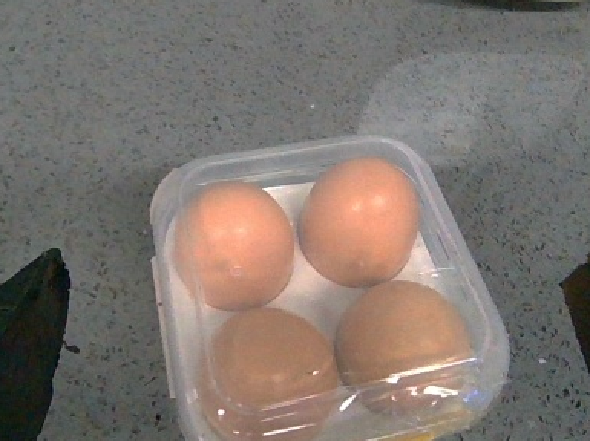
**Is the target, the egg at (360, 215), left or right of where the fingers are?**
Right

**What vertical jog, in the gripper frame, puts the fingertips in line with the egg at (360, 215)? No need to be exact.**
2 inches down

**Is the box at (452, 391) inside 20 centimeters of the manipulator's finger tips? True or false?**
True

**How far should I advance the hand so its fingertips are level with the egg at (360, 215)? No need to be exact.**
Approximately 4 inches

